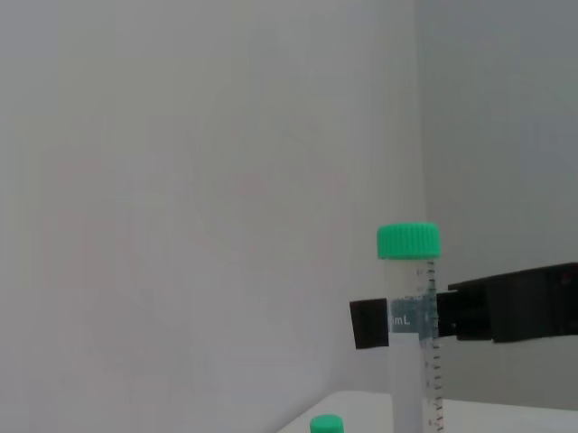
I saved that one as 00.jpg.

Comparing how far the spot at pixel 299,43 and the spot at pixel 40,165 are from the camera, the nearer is the spot at pixel 40,165.
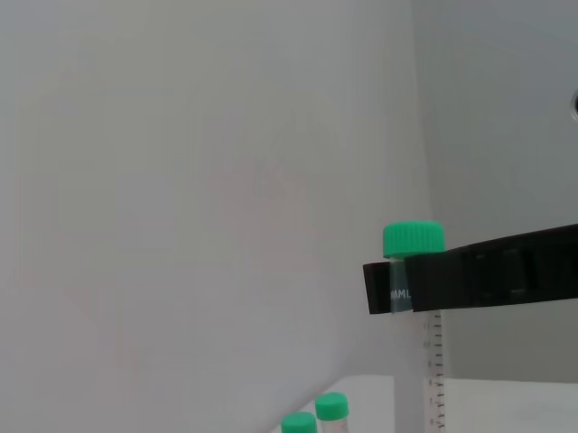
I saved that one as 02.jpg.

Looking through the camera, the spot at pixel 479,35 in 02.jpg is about 1.016 m away.
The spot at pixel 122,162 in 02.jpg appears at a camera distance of 0.494 m.
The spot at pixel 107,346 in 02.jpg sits 0.466 m from the camera.
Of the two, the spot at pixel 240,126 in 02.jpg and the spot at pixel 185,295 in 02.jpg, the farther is the spot at pixel 240,126 in 02.jpg.
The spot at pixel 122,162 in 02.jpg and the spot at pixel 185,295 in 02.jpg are 0.145 m apart.
